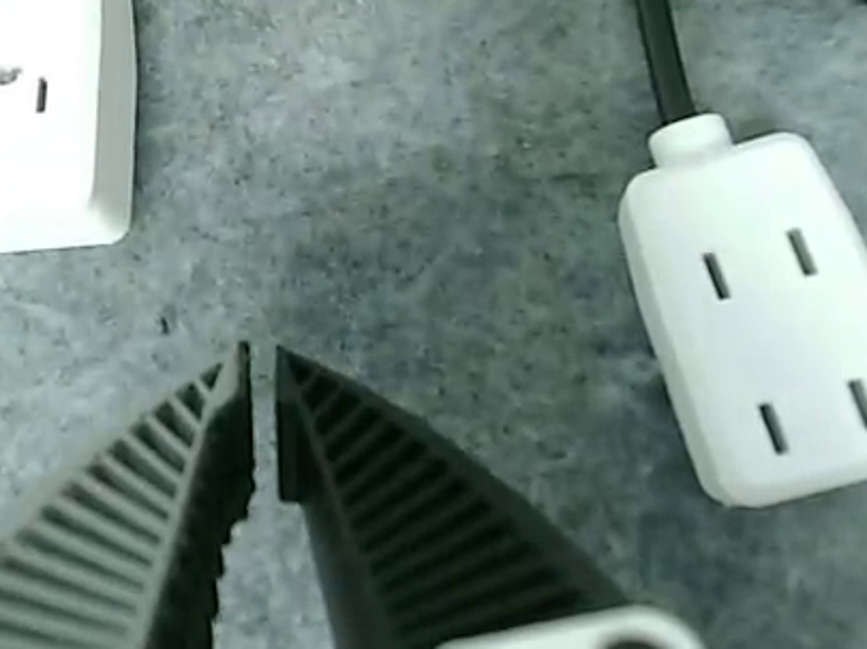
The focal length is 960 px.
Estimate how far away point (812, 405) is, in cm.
12.9
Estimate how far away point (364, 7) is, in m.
0.170
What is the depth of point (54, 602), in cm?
8.2
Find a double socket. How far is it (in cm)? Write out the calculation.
Pixel: (780, 315)
Endpoints: (702, 117), (832, 487)
Size in the image = √((832 - 702)² + (487 - 117)²) = 392 px
Actual size ≈ 5.6 cm
Depth = focal length × actual size / size in the image = 960 × 5.6 / 392 = 13.7 cm
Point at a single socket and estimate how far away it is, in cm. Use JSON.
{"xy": [22, 99], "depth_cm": 15.2}
